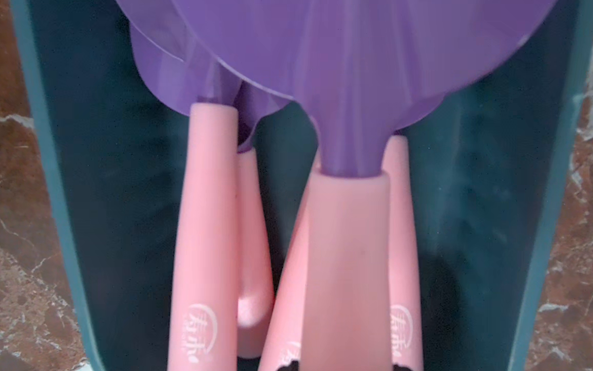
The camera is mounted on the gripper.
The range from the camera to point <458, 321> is 156 mm.
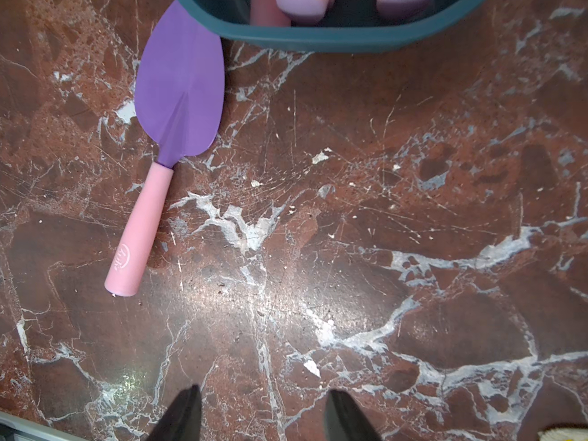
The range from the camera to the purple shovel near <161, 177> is 224 mm.
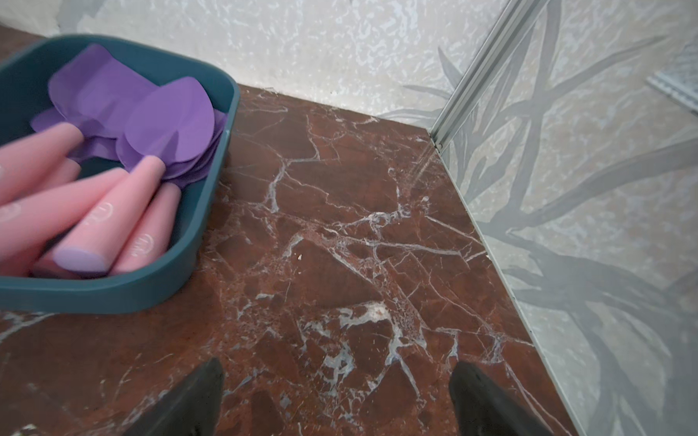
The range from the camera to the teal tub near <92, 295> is 135 mm.
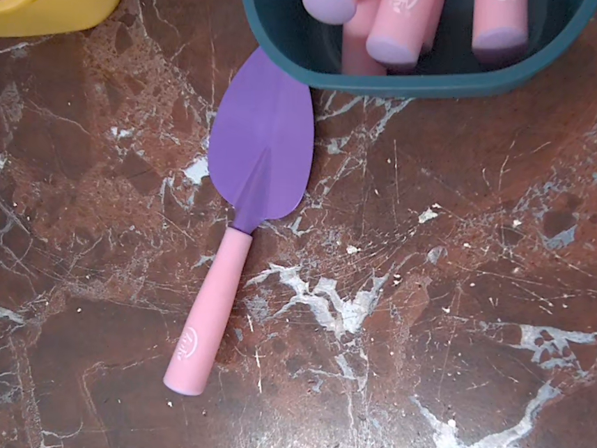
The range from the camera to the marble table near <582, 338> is 239 mm.
